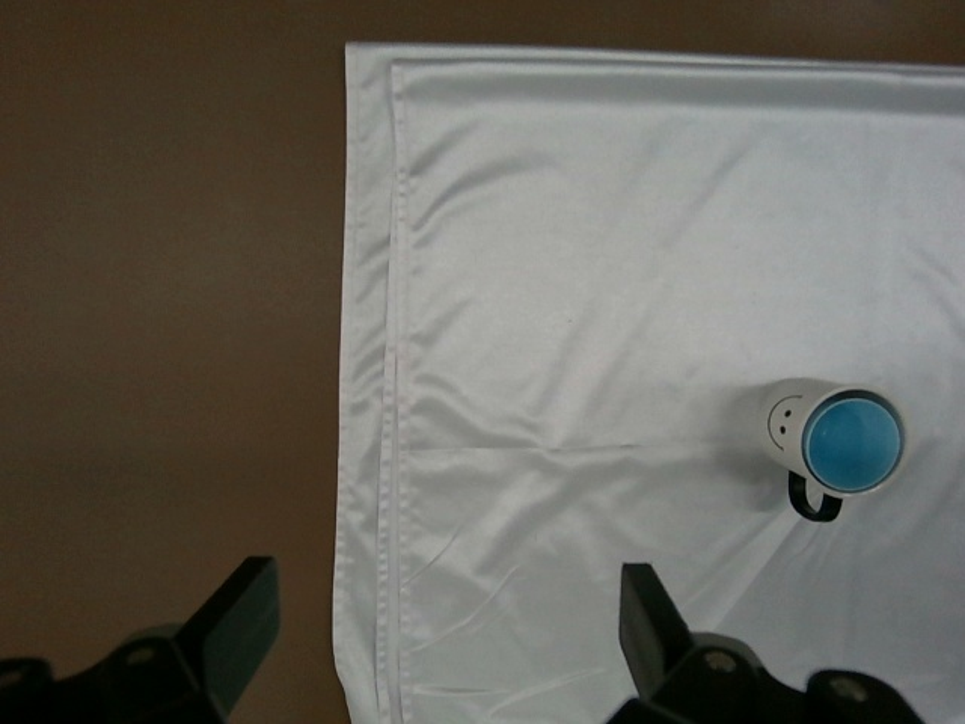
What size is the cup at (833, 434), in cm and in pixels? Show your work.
Real span ≈ 10.5 cm
Edges: (805, 379), (864, 493)
Apparent span = √((864 - 805)² + (493 - 379)²) = 128 px
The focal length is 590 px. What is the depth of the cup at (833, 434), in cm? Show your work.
Depth = focal length · real span / apparent span = 590 · 10.5 / 128 = 48.4 cm
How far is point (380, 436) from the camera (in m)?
0.561
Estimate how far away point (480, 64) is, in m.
0.525
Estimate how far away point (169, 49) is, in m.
0.530
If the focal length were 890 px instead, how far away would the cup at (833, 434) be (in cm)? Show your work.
Depth = focal length · real span / apparent span = 890 · 10.5 / 128 = 73.0 cm
